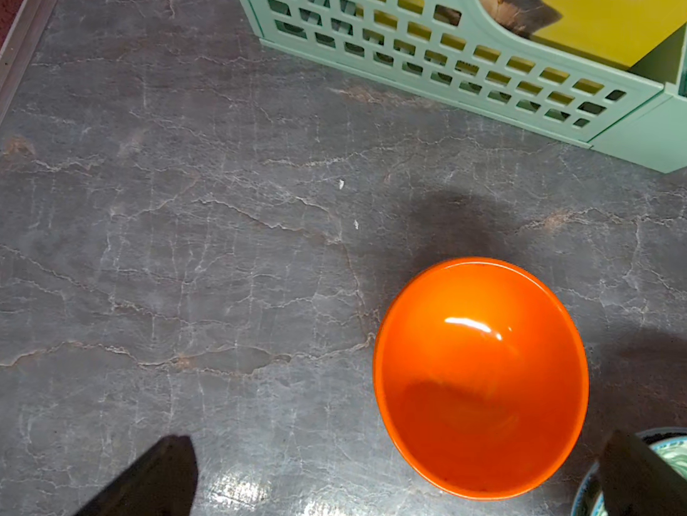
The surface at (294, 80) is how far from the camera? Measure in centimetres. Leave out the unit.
30.5

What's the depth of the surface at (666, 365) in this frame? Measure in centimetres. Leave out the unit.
27.6

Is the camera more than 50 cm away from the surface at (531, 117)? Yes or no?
no

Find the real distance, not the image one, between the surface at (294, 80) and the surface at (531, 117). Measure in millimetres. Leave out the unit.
172

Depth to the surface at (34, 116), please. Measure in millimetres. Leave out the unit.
317

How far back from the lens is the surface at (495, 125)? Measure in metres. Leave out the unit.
0.293

